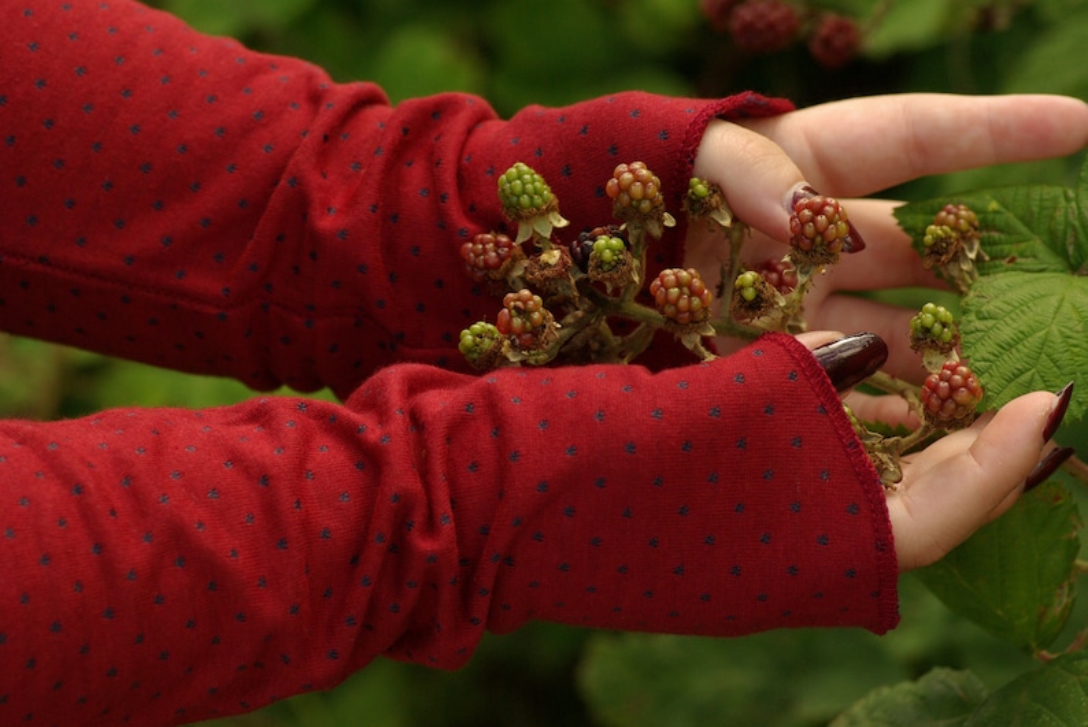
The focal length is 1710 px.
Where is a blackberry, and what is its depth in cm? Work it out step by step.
Position in the image: (529, 201)
Edge pixels: (510, 167), (548, 237)
Size in pixels = √((548 - 510)² + (237 - 167)²) = 80 px
Real size ≈ 1.9 cm
Depth = focal length × real size / size in pixels = 1710 × 1.9 / 80 = 40.6 cm
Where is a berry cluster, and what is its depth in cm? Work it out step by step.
Position in the image: (954, 244)
Edge pixels: (951, 204), (961, 292)
Size in pixels = √((961 - 951)² + (292 - 204)²) = 89 px
Real size ≈ 2.2 cm
Depth = focal length × real size / size in pixels = 1710 × 2.2 / 89 = 42.3 cm
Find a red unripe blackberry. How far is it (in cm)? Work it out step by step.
Position in the image: (818, 230)
Edge pixels: (818, 195), (818, 264)
Size in pixels = 264 - 195 = 69 px
Real size ≈ 1.6 cm
Depth = focal length × real size / size in pixels = 1710 × 1.6 / 69 = 39.7 cm
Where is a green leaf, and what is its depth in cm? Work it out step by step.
Position in the image: (1016, 570)
Edge pixels: (973, 620), (1073, 499)
Size in pixels = √((1073 - 973)² + (620 - 499)²) = 157 px
Real size ≈ 4.1 cm
Depth = focal length × real size / size in pixels = 1710 × 4.1 / 157 = 44.7 cm
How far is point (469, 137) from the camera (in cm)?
46.5
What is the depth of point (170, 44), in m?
0.475
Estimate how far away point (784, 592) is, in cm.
40.0
